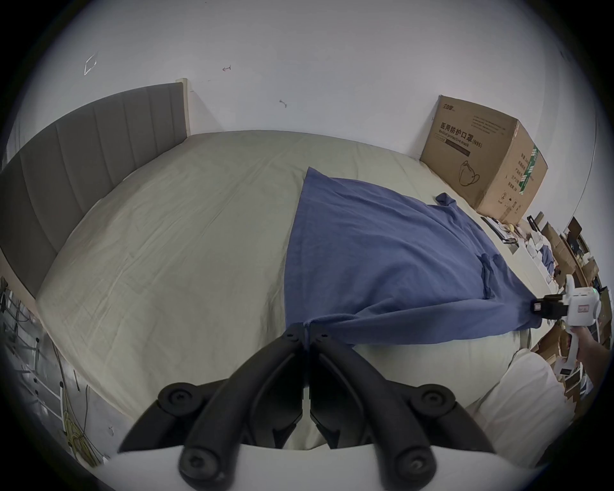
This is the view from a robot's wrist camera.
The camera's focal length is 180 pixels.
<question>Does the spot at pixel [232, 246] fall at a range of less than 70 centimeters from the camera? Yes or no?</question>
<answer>yes</answer>
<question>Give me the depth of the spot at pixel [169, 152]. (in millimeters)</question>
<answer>That's 593 millimeters.</answer>
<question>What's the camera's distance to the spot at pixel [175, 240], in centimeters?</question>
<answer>The camera is 26 centimeters from the spot at pixel [175, 240].</answer>
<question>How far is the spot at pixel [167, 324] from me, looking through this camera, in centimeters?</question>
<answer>It's 17 centimeters away.</answer>
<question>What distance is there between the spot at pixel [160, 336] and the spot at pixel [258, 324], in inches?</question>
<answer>Approximately 5 inches.</answer>
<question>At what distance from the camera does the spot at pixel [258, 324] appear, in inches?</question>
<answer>The depth is 8 inches.</answer>
